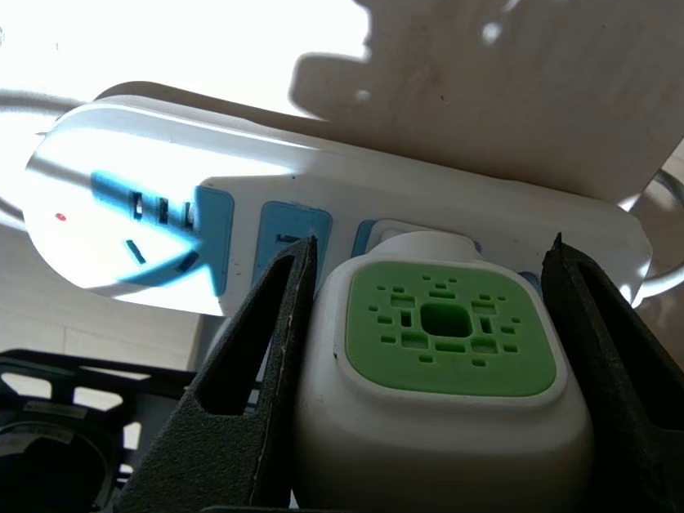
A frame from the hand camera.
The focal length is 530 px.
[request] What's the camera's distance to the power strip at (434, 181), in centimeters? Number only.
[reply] 16.1
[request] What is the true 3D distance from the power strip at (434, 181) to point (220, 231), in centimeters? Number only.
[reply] 6.8
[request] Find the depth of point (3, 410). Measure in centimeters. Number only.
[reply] 40.3
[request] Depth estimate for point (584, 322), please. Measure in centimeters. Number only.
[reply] 9.2
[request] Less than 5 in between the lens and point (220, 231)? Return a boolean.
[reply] False
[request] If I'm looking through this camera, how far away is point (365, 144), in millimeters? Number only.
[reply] 172
